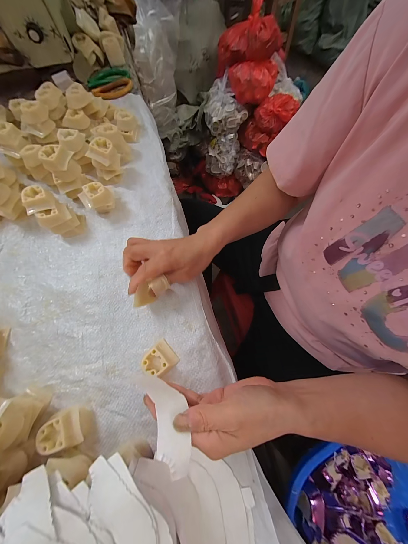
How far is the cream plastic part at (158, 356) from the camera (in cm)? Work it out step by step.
Edge pixels: (143, 371), (171, 347)
True size ≈ 4.8 cm
Size in pixels = √((171 − 143)² + (371 − 347)²) = 37 px
Focal length ≈ 190 px
Distance = focal length × true size / size in pixels = 190 × 4.8 / 37 = 24.6 cm
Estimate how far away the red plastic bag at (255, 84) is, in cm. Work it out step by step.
Edge pixels: (227, 75), (277, 75)
True size ≈ 23.5 cm
Size in pixels = 277 − 227 = 50 px
Distance = focal length × true size / size in pixels = 190 × 23.5 / 50 = 89.3 cm
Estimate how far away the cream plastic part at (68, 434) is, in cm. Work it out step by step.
Edge pixels: (35, 440), (95, 419)
True size ≈ 7.4 cm
Size in pixels = √((95 − 35)² + (440 − 419)²) = 64 px
Distance = focal length × true size / size in pixels = 190 × 7.4 / 64 = 22.0 cm
